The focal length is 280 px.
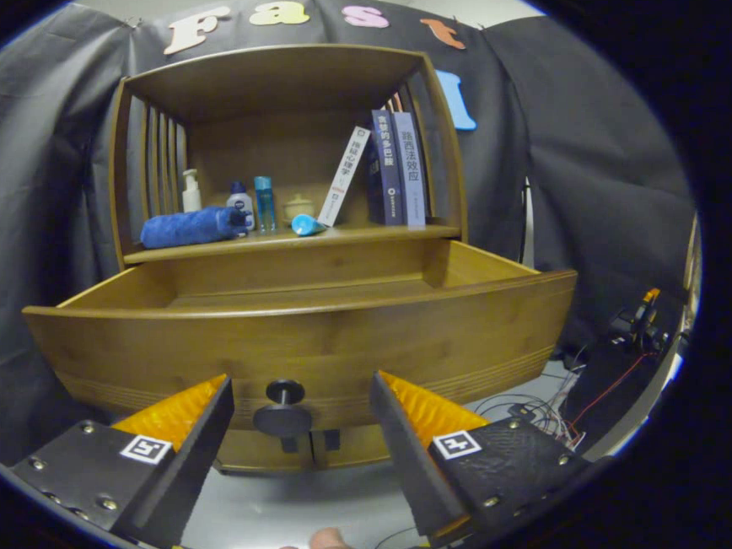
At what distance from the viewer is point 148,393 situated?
0.433 ft

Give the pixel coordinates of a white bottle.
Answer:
(191, 191)

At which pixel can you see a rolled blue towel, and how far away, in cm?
(192, 227), 37.1 cm

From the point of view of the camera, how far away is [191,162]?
1.945 ft

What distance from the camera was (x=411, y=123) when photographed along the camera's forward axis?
1.477 feet

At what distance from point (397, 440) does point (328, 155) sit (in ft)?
2.420

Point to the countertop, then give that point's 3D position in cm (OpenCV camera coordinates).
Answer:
(298, 240), at (-9.1, -5.3, 36.6)

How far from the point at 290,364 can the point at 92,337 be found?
0.478 ft

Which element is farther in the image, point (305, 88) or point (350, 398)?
point (305, 88)

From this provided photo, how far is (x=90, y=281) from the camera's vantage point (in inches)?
19.96

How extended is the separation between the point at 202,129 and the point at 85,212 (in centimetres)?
47.8

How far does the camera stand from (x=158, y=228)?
1.165 ft

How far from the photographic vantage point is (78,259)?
0.463 meters

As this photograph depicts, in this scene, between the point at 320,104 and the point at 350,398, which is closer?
the point at 350,398

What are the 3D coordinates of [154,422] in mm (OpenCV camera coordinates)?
(-81, 72, 72)

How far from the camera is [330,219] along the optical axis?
21.51 inches

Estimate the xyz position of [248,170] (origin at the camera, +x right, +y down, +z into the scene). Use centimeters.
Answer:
(-29.9, -32.2, 63.9)

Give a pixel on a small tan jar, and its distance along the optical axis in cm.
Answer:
[298,207], 59.1 cm

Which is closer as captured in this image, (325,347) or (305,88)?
(325,347)

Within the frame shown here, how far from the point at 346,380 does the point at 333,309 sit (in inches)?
2.20

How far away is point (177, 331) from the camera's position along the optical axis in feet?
0.421

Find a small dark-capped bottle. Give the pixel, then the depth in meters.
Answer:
(239, 199), 0.586 meters
